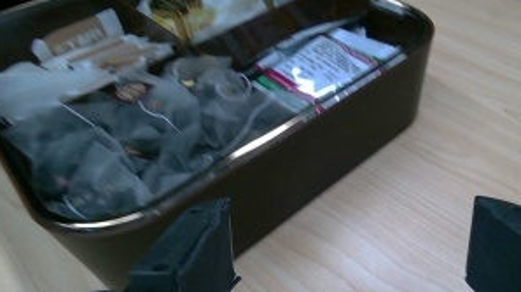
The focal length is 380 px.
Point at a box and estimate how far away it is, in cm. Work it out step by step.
Pixel: (312, 146)
Opposite edges: (3, 166), (428, 44)
Size in the image = √((428 - 3)² + (166 - 44)²) = 442 px
Physical size ≈ 23.4 cm
Depth = focal length · physical size / size in the image = 380 · 23.4 / 442 = 20.1 cm
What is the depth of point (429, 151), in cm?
26.1
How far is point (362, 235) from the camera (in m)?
0.22
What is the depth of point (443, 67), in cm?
32.5
